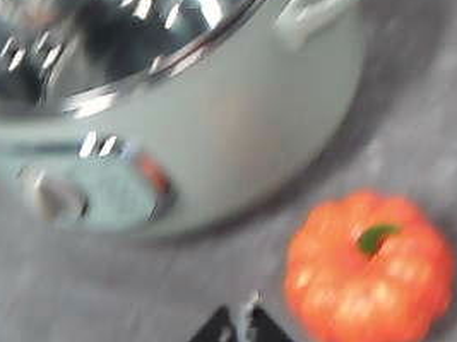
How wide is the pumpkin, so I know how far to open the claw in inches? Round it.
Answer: The pumpkin measures 3 inches across.
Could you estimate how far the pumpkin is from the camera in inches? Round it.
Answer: Looking through the camera, the pumpkin is about 14 inches away.
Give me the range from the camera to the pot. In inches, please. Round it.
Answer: The camera is separated from the pot by 15 inches.
